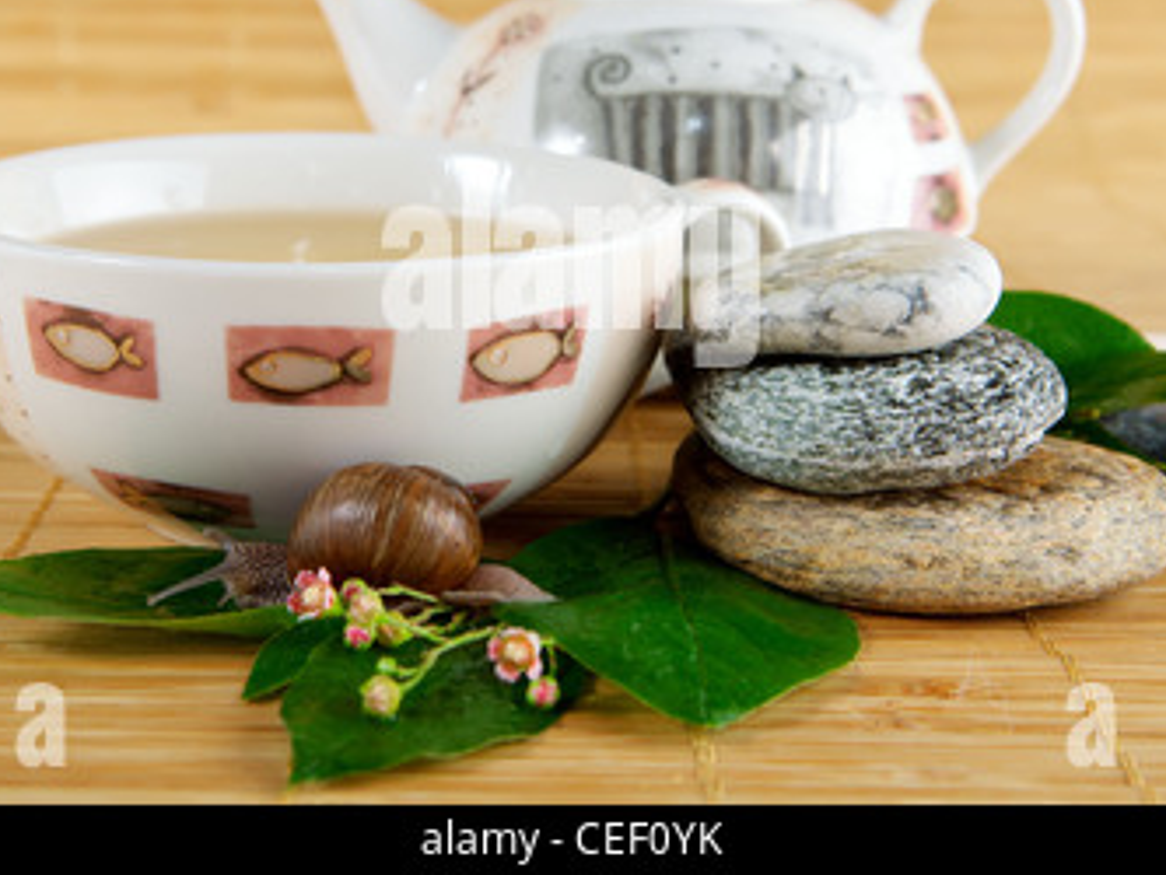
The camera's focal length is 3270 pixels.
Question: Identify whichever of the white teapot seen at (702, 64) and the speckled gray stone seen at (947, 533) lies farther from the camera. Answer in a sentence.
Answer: The white teapot is deeper.

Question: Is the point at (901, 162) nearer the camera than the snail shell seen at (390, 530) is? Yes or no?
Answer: no

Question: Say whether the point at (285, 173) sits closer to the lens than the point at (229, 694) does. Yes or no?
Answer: no

